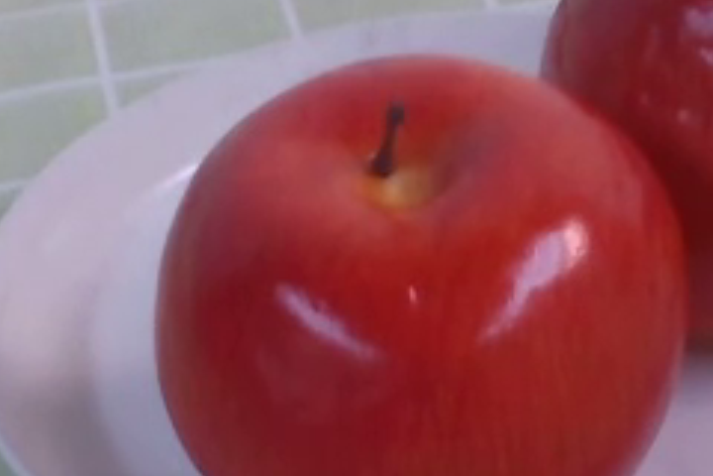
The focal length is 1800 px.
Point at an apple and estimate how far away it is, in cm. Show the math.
Pixel: (423, 298)
Endpoints: (161, 279), (677, 365)
Size in pixels = √((677 - 161)² + (365 - 279)²) = 523 px
Actual size ≈ 7.7 cm
Depth = focal length × actual size / size in pixels = 1800 × 7.7 / 523 = 26.5 cm
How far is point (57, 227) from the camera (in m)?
0.37
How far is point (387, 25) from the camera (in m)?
0.40
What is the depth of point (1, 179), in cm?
40.9
